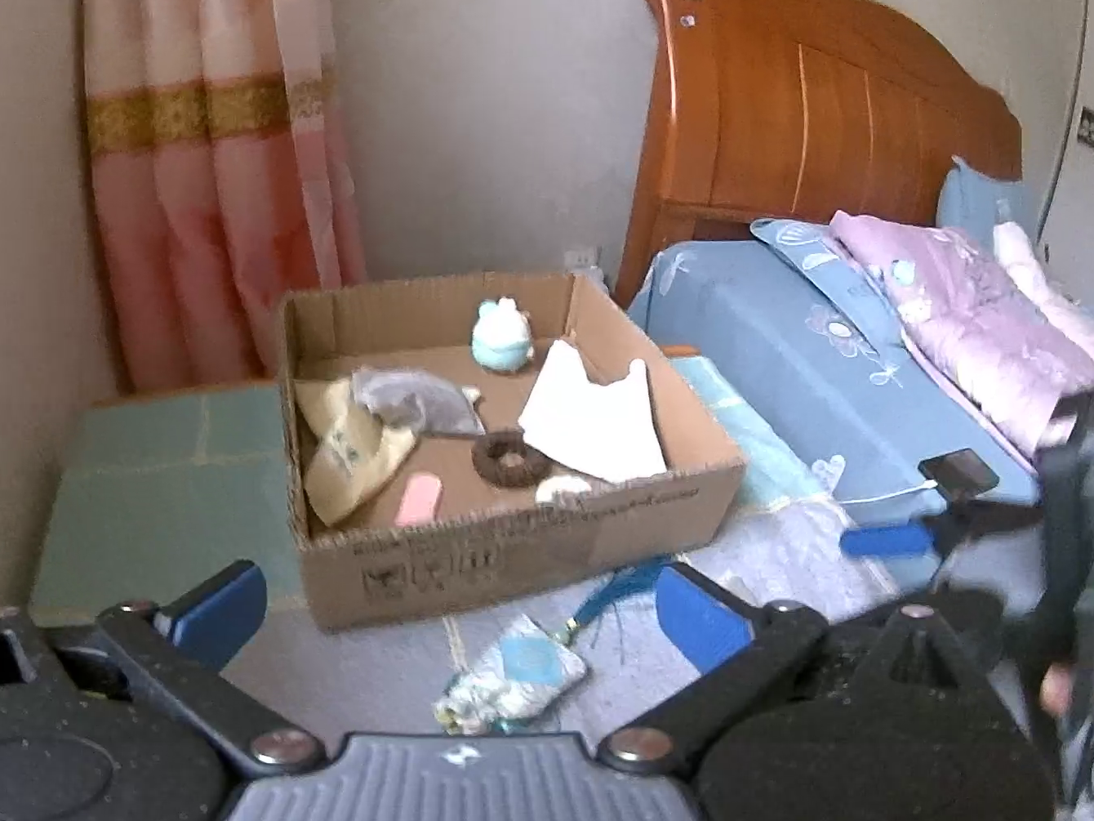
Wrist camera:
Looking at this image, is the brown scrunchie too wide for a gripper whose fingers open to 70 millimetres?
no

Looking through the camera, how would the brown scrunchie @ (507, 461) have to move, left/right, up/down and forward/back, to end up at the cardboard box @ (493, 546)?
14 millimetres to the left, 36 millimetres down, 97 millimetres back

